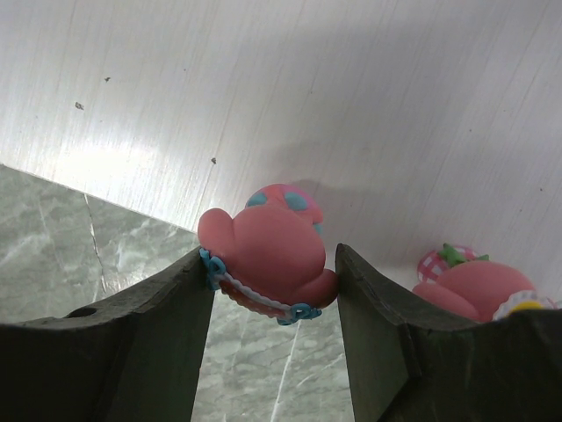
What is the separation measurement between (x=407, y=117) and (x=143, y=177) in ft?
0.458

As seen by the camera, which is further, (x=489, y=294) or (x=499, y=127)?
(x=499, y=127)

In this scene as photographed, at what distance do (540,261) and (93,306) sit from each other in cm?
21.0

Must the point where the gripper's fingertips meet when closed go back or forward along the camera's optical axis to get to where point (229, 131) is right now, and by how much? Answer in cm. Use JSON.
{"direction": "forward", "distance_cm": 2.7}

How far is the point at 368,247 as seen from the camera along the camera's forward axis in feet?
0.608

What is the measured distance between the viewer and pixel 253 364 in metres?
0.271

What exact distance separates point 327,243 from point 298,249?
0.197 feet

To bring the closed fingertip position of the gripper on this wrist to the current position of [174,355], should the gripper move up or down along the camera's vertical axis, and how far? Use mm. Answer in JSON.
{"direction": "down", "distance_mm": 22}

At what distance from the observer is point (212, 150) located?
17.9cm

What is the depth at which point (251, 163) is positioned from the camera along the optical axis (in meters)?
0.179

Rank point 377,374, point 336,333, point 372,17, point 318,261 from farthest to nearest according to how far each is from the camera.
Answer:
point 336,333
point 372,17
point 318,261
point 377,374

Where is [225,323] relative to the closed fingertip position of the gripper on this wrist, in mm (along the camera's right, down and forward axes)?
(-43, 69, 116)

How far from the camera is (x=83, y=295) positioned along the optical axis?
264 mm

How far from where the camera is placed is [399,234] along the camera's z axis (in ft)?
0.603

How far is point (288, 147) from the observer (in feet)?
0.582

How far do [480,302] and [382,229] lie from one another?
6.0cm

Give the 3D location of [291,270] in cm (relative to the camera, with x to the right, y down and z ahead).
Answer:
(0.2, 2.2, 12.6)

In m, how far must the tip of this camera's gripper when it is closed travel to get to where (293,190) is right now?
0.028

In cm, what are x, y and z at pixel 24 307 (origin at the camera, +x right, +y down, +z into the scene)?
(-20.6, 7.7, 26.7)

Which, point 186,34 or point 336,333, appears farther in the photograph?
point 336,333

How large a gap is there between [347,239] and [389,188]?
0.114 feet

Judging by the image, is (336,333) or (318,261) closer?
(318,261)

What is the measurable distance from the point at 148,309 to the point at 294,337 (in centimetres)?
20.6

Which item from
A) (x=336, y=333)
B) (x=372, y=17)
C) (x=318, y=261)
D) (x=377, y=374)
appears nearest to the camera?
(x=377, y=374)

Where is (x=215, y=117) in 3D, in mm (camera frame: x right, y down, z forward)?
(-37, -47, 176)

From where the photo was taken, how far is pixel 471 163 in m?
0.176

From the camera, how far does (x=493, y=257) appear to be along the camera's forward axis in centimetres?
18.5
